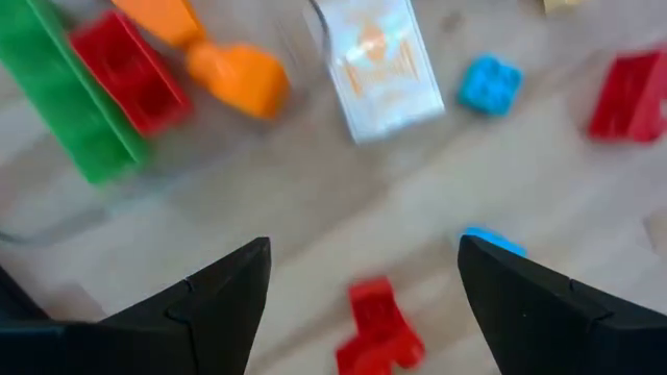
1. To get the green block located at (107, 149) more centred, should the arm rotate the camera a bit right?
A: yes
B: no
B
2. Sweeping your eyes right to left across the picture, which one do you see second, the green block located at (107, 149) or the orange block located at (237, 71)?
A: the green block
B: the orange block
A
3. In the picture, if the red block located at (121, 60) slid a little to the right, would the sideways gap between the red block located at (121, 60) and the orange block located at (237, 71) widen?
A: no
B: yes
A
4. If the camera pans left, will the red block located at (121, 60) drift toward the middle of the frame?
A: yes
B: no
A
